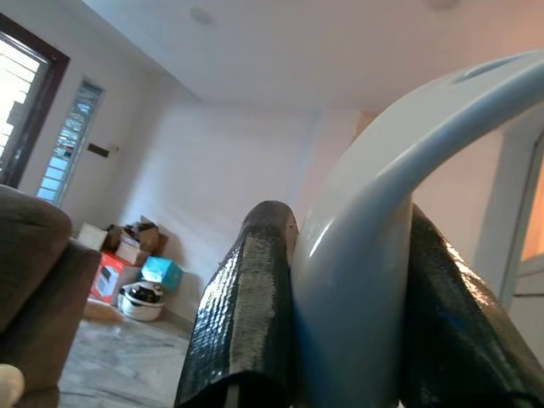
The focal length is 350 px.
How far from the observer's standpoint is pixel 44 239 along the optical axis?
85.3 cm

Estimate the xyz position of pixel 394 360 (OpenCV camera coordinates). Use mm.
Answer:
(22, 28, 60)

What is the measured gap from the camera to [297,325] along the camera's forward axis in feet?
0.20

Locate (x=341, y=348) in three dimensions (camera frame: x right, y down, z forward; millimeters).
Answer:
(12, 26, 59)

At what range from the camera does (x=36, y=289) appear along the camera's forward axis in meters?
0.85

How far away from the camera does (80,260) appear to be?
0.91m

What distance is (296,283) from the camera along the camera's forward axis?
6.2 centimetres

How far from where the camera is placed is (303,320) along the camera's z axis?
0.06m

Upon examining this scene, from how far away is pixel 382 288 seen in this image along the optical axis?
58 mm

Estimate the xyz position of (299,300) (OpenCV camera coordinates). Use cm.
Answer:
(0.5, 1.8, 6.0)

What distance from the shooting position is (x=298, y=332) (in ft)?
0.20

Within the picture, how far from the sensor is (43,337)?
2.818ft
